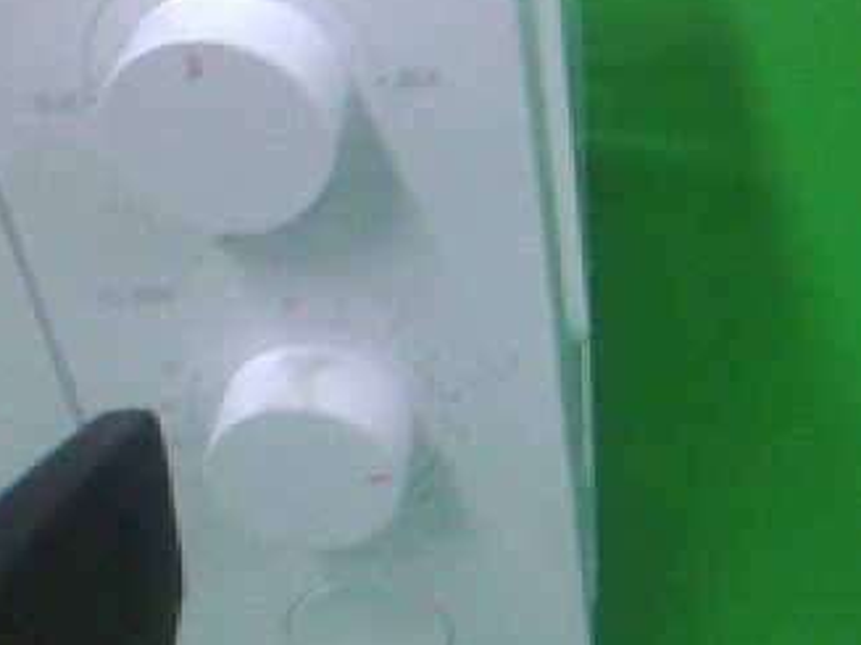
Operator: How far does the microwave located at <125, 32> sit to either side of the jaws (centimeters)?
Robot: Looks like 5.9 cm to the left.
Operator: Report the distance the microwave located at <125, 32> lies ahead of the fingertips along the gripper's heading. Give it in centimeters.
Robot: Looks like 9.7 cm.
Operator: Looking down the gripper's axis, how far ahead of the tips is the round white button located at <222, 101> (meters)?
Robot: I'd say 0.085 m.
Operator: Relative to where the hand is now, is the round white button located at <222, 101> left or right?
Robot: Left for the round white button located at <222, 101>.
